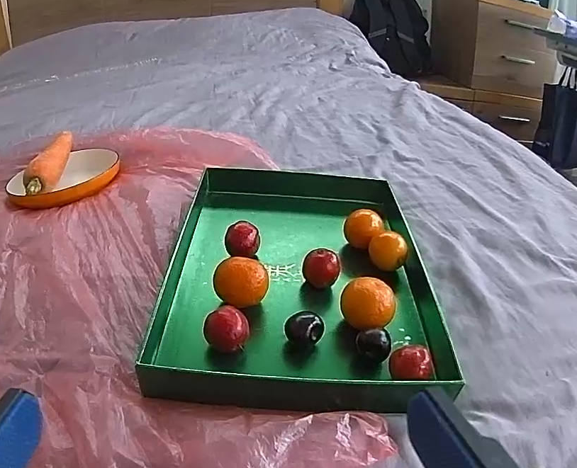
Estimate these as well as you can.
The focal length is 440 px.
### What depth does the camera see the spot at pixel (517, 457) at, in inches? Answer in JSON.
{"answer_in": 9.0}

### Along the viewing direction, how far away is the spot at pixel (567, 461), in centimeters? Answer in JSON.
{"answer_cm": 22.3}

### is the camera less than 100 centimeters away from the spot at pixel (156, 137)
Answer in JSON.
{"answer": true}

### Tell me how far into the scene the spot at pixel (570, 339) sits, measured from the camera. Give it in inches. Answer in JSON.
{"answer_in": 12.6}

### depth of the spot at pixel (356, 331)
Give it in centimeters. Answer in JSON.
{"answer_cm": 33.9}

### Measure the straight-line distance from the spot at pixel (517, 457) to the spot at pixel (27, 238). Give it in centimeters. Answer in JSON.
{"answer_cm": 48.7}

